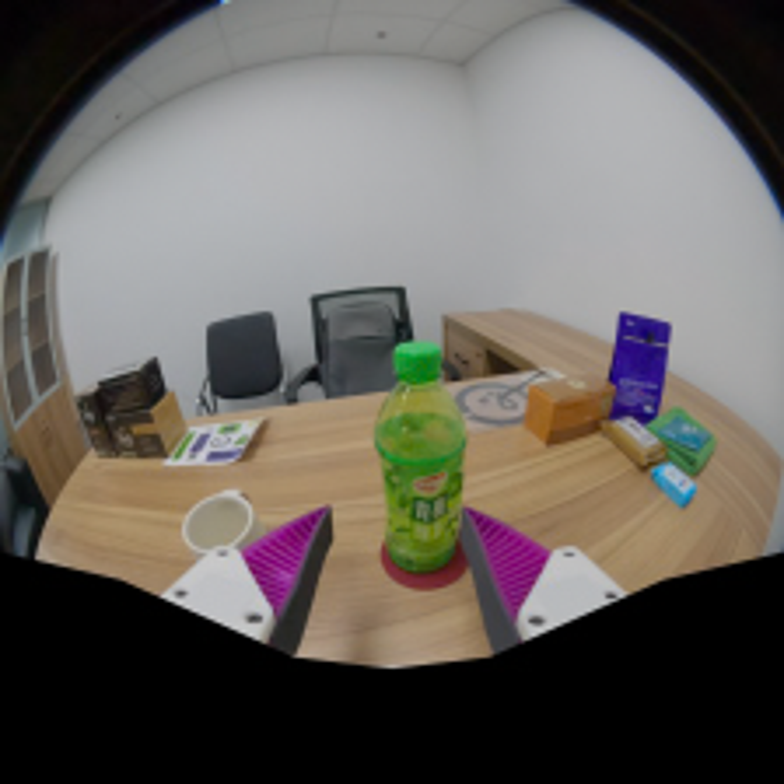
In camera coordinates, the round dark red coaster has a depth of 24 centimetres.
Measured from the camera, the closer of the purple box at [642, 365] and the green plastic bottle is the green plastic bottle.
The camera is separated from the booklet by 47 centimetres.
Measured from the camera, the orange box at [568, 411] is 40 centimetres away.
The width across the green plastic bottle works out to 5 centimetres.
